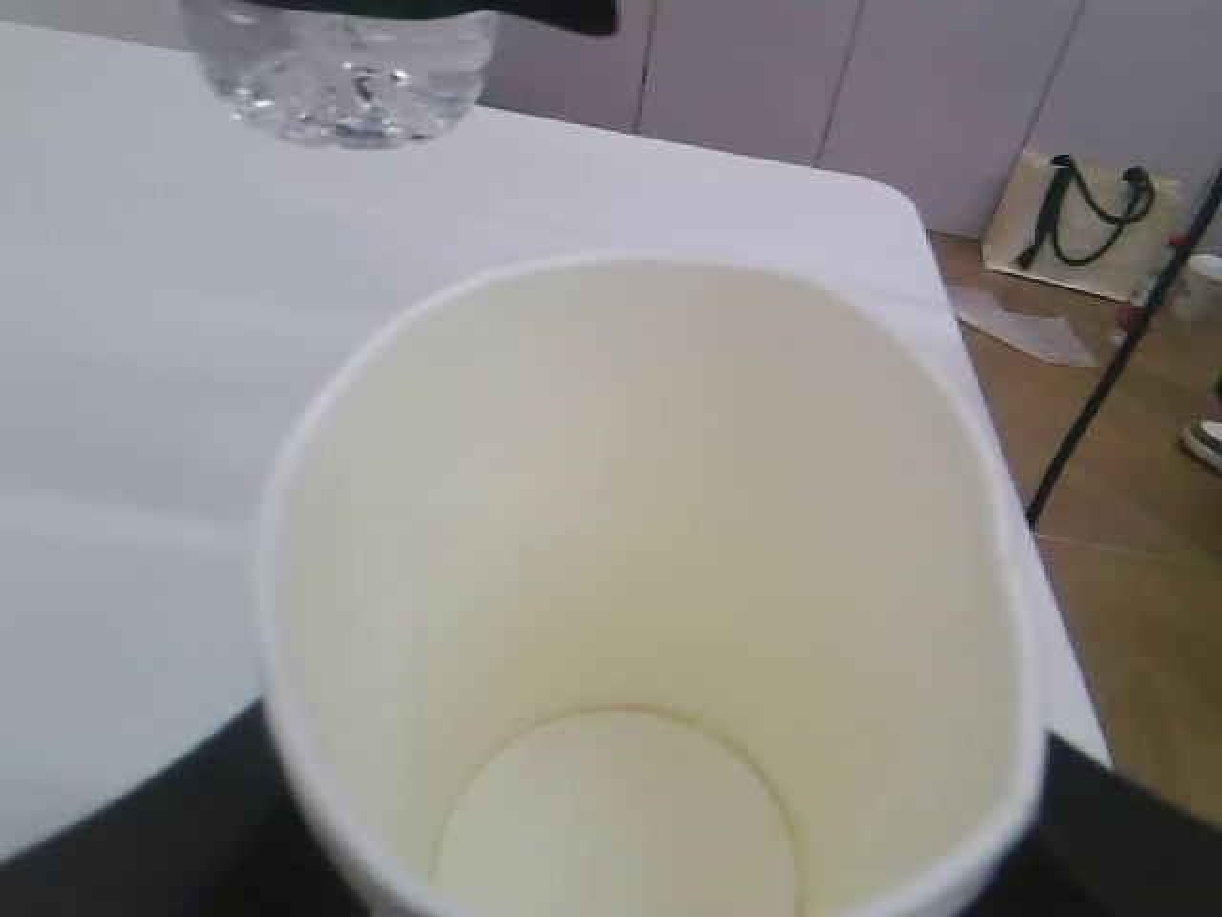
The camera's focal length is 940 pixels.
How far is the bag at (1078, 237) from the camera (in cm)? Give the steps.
Actual span ≈ 25.4 cm
Endpoints: (1067, 285), (1095, 167)
Apparent span = sqrt((1095 - 1067)^2 + (285 - 167)^2) = 121 px
Depth = focal length * actual span / apparent span = 940 * 25.4 / 121 = 197.3 cm
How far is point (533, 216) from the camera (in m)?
0.427
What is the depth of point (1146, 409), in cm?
173.8
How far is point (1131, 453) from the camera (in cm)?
162.3
